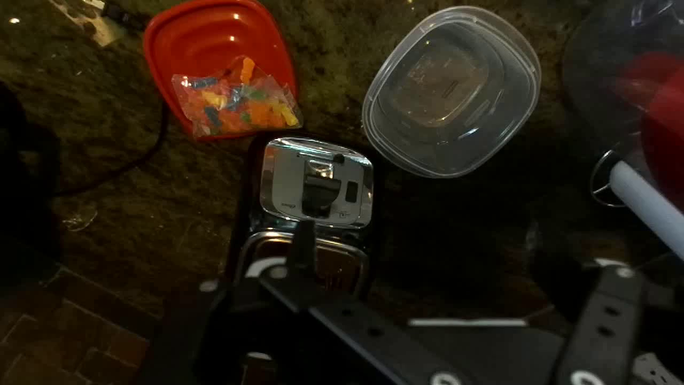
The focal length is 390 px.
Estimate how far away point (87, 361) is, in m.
0.618
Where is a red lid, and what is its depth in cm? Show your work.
Pixel: (207, 31)
Opposite edges: (155, 80), (281, 35)
Size in pixels = sqrt((281 - 155)**2 + (80 - 35)**2) = 134 px
True size ~ 15.2 cm
Distance = focal length * true size / size in pixels = 390 * 15.2 / 134 = 44.2 cm
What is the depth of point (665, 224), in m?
0.449
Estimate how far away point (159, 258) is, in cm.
63.4
